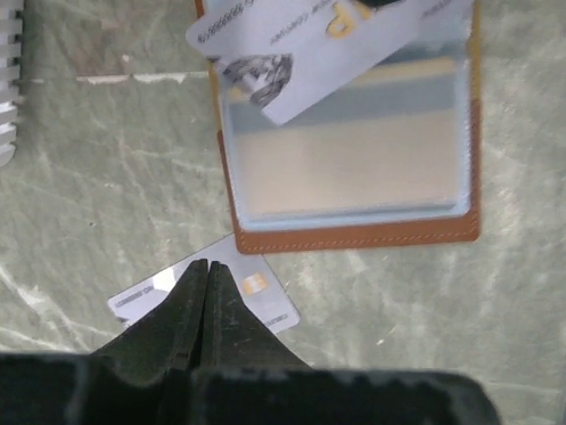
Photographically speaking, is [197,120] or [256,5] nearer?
[256,5]

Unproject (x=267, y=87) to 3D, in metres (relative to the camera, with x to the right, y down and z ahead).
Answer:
(-0.006, -0.045, 0.177)

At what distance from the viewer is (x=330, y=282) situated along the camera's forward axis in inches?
9.08

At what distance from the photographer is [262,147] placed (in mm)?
211

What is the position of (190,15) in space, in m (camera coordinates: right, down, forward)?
(-0.038, -0.081, 0.199)

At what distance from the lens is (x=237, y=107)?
204 millimetres

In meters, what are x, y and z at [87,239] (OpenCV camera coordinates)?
(-0.098, 0.014, 0.237)

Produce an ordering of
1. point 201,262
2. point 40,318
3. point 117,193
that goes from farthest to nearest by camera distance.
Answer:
point 40,318, point 117,193, point 201,262

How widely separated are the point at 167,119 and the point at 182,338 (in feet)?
0.480

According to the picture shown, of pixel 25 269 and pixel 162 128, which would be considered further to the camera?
pixel 25 269

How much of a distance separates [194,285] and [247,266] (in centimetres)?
11.4

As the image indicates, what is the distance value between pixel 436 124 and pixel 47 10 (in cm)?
17.0

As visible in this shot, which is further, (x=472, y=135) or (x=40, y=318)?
(x=40, y=318)

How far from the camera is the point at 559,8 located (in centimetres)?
18.7

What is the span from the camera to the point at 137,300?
0.244 metres

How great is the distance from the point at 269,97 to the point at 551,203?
0.403 feet

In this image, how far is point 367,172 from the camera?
0.691ft

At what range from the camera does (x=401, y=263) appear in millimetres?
225

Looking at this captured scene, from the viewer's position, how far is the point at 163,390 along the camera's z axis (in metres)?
0.052

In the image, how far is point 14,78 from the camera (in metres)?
0.205

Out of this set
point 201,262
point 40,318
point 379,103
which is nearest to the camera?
point 201,262

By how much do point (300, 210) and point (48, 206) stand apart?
12.5 cm

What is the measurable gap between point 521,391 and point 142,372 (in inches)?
8.76
